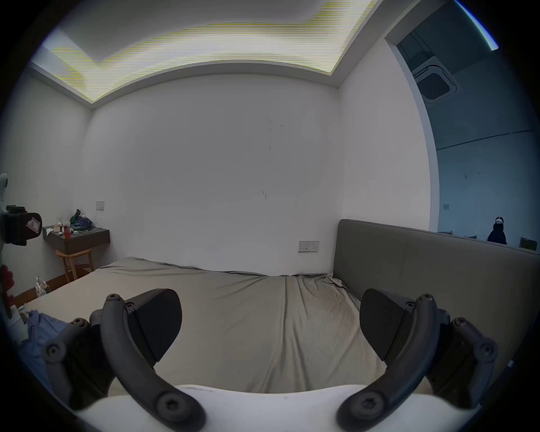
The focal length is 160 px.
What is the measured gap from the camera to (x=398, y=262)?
1.956 feet

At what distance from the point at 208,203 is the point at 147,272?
2.485 ft

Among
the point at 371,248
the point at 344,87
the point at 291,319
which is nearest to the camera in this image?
the point at 291,319

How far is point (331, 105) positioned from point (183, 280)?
196.4 centimetres

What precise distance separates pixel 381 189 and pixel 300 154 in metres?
0.691

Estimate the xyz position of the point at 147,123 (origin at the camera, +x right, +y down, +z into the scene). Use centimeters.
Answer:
(-121.6, -91.7, 110.2)

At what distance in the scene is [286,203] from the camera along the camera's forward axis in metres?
1.258

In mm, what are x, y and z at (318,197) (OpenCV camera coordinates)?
(399, -152, 1272)

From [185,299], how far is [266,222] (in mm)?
804

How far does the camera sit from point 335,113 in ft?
4.019

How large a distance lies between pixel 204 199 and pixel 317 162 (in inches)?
38.63

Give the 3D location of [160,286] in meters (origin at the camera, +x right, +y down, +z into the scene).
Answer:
(-0.728, 0.466, 0.835)

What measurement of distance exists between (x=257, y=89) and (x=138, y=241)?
179.3 centimetres

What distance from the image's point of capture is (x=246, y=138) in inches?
47.21

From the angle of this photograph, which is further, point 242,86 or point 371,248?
point 242,86

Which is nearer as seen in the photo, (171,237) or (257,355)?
(257,355)

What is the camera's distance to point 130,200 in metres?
1.139

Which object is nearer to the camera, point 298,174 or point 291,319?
point 291,319

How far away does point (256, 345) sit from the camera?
1.704 ft

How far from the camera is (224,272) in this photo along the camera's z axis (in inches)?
49.16

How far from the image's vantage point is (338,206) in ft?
4.228

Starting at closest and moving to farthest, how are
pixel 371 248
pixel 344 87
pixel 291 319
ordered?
1. pixel 291 319
2. pixel 371 248
3. pixel 344 87

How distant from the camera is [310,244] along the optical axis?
4.258 ft
